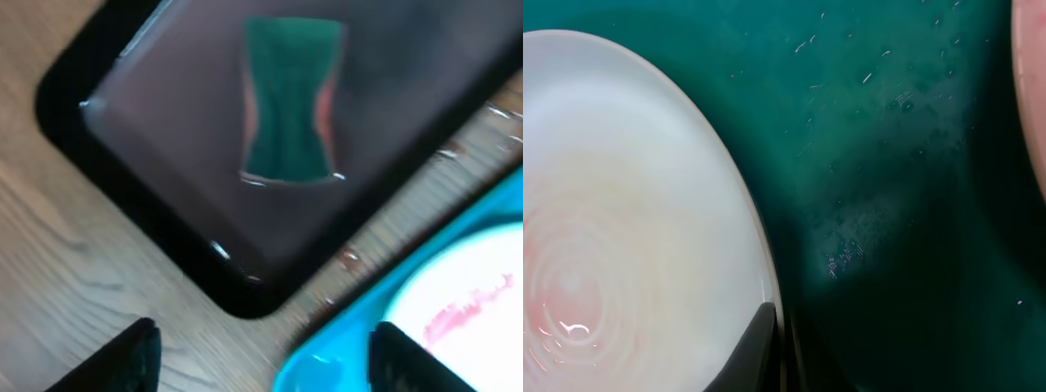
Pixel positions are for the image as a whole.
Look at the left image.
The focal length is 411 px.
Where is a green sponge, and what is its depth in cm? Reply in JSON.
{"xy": [291, 101], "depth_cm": 22.7}
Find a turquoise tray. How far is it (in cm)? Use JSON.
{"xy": [339, 360], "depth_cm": 26.8}
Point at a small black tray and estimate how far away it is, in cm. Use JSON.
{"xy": [112, 183], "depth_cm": 24.4}
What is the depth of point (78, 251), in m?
0.282
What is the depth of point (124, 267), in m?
0.280
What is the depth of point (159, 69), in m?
0.259
